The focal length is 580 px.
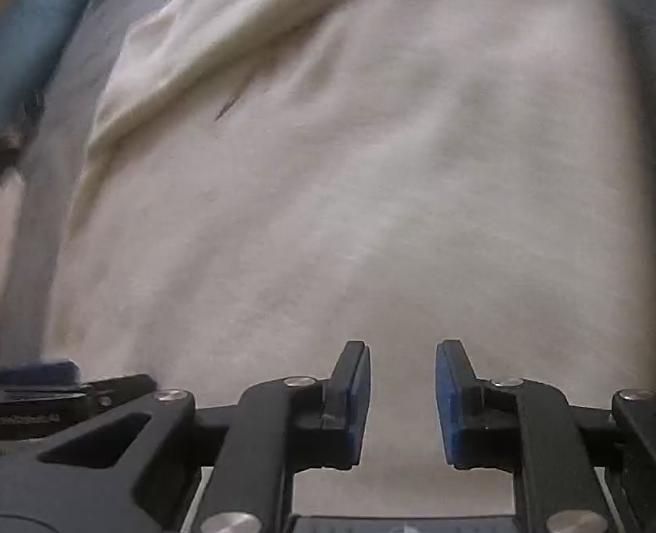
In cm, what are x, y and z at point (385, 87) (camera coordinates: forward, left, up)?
(29.0, -2.8, 9.1)

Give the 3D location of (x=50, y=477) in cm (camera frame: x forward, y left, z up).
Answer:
(6.8, 3.7, -2.8)

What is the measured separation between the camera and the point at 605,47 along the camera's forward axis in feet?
0.653

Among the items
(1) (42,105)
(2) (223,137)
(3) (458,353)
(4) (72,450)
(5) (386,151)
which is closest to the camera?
(4) (72,450)

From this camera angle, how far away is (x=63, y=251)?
1.563 feet

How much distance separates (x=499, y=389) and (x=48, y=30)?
1.243 meters

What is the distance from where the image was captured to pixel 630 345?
0.521 feet

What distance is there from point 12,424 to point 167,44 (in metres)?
0.362

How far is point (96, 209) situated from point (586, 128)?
0.409 m

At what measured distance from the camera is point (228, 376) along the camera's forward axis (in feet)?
0.941

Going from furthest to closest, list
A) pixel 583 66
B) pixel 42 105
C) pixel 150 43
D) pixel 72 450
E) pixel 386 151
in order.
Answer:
pixel 42 105
pixel 150 43
pixel 386 151
pixel 583 66
pixel 72 450

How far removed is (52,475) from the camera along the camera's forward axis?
6.8 centimetres

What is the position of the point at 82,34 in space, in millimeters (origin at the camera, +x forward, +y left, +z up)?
(999, 482, 426)

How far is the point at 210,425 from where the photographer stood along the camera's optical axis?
0.092m

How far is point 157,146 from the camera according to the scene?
0.445m

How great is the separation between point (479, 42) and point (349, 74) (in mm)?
83

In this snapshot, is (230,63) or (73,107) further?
(73,107)

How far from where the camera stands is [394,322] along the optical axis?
231 mm

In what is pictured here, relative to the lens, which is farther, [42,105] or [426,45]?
[42,105]

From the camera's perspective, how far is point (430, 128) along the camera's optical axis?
0.257m

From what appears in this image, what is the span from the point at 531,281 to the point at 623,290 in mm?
35

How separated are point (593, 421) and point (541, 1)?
0.707ft

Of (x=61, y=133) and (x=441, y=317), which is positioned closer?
(x=441, y=317)
